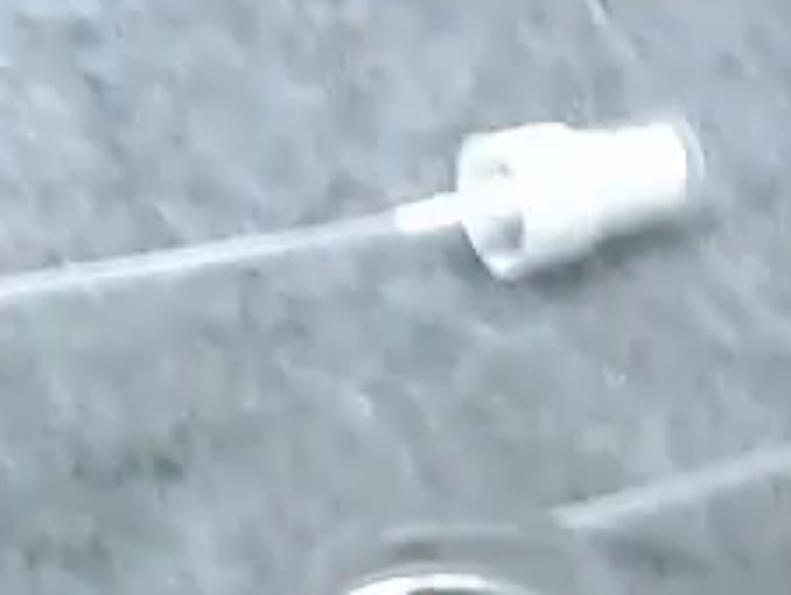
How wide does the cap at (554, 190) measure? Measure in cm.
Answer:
2.4 centimeters.
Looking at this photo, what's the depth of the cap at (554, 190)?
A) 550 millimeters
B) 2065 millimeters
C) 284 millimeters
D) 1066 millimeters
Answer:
C)
